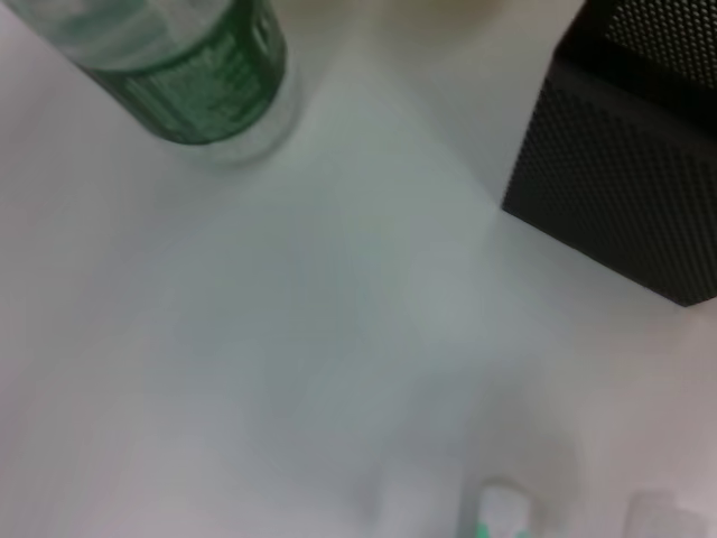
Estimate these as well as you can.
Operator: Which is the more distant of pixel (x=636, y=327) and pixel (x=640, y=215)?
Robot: pixel (x=636, y=327)
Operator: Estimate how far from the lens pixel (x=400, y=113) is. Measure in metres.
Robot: 0.252
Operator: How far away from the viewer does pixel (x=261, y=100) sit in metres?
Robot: 0.216
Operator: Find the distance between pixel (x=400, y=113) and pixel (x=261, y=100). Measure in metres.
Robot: 0.058
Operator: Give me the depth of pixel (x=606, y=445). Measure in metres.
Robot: 0.222
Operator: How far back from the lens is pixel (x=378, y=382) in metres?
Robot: 0.234
